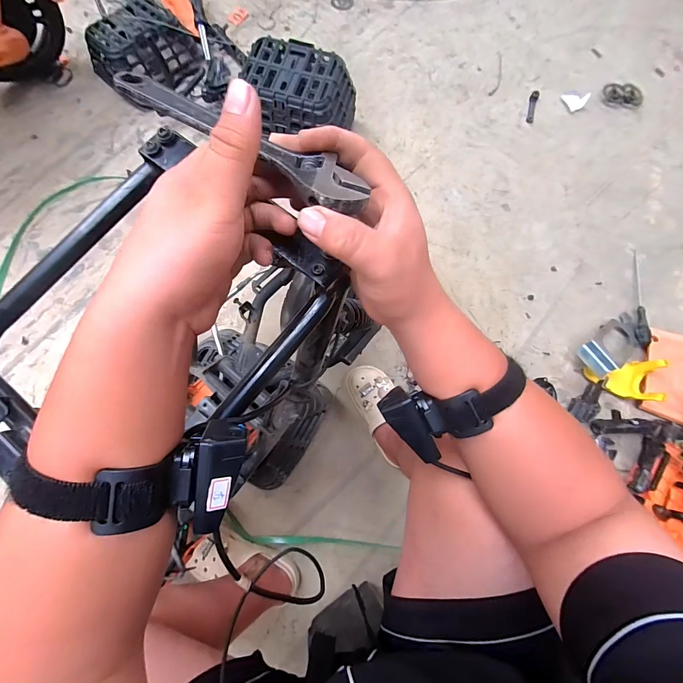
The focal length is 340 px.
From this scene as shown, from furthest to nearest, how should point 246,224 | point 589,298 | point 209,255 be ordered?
1. point 589,298
2. point 246,224
3. point 209,255

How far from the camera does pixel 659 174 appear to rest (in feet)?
3.511

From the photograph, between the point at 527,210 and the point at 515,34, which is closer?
the point at 527,210

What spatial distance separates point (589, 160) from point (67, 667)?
5.037 ft

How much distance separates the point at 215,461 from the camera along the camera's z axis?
0.216m

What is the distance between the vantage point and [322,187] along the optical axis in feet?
0.654

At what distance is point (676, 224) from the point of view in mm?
1017

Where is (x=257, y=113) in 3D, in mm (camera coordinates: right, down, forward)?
(-42, -115, 169)

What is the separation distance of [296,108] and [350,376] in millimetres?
719

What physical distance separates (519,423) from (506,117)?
4.152 feet

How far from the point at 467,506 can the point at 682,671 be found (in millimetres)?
168

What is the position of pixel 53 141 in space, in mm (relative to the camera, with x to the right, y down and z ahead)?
(-962, -668, 1120)

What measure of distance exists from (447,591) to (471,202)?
102.7cm

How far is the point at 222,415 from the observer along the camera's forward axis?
0.844ft

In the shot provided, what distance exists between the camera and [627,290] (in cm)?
96.2

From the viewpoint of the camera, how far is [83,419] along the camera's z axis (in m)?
0.174

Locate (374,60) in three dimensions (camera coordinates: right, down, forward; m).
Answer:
(0.118, -1.005, 1.202)

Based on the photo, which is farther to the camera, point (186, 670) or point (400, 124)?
point (400, 124)

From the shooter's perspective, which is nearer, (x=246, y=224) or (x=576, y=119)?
(x=246, y=224)

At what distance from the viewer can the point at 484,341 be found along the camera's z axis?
0.875 feet

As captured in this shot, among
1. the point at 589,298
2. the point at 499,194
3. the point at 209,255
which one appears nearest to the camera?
the point at 209,255

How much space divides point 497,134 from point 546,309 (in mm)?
626

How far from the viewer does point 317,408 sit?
712 millimetres
